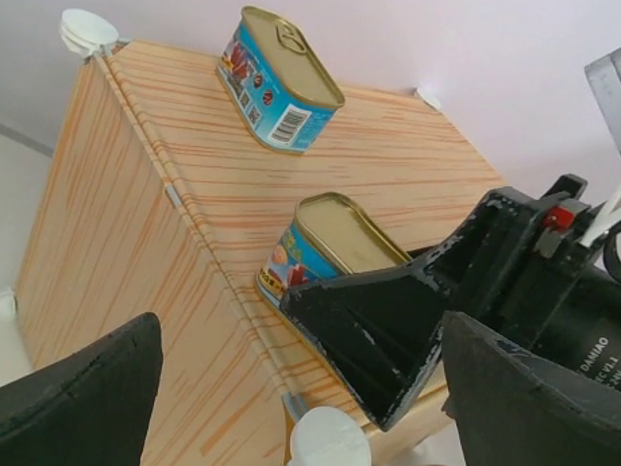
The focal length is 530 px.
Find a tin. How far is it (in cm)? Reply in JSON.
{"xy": [284, 93], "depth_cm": 34.3}
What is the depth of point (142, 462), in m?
0.35
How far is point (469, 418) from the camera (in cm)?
12.6
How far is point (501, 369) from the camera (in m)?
0.10
